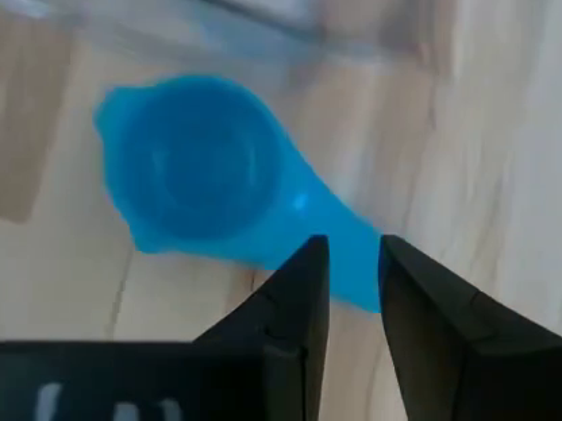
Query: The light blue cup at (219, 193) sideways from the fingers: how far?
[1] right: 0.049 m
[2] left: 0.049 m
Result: 2
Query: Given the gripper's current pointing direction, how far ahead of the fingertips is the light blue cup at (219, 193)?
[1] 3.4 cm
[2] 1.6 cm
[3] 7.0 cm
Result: 3
